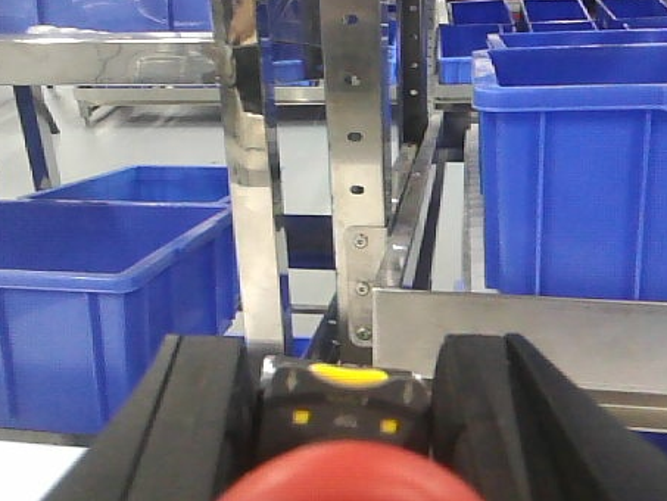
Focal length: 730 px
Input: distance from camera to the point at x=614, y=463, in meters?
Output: Somewhere near 0.081 m.
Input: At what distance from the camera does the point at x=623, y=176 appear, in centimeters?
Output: Roughly 49.1 cm.
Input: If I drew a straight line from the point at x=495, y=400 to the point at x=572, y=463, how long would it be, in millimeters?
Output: I get 19 mm.
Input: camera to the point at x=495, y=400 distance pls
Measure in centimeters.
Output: Estimated at 10.2 cm.
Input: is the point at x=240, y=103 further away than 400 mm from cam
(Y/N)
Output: Y
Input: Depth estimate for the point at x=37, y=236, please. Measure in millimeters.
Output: The point at x=37, y=236 sits about 1062 mm away.
